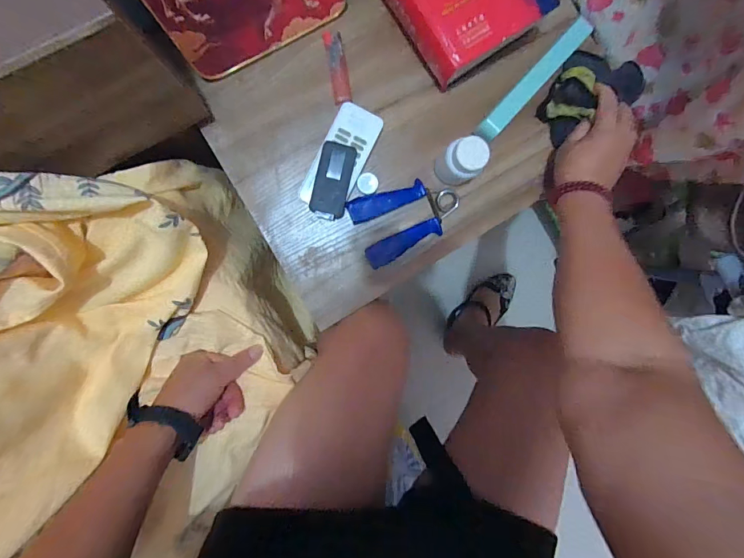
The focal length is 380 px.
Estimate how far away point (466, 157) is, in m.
0.42
